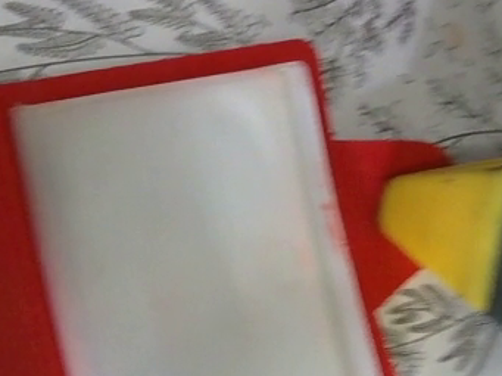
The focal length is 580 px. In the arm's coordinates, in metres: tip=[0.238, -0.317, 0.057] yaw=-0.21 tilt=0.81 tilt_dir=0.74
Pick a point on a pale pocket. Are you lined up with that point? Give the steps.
Pale pocket: pixel (178, 233)
Going straight down, the gripper lands at: (137, 331)
Offset right in the picture ≈ 0.009 m
Offset up in the picture ≈ 0.021 m
Picture right, in the arm's axes = (cos(yaw), sin(yaw)) = (cos(-0.21), sin(-0.21)) = (0.978, -0.208)
Picture up, in the arm's axes = (-sin(yaw), cos(yaw)) = (0.208, 0.978)
Move = offset right × picture right + offset up × picture up = 0.009 × (0.978, -0.208) + 0.021 × (0.208, 0.978) = (0.013, 0.019) m
Goal = tip + move = (0.238, -0.317) + (0.013, 0.019) = (0.251, -0.298) m
Distance to move = √(0.013² + 0.019²) = 0.023 m
Lined up (within 0.02 m)? 0.023 ≥ 0.02, so no
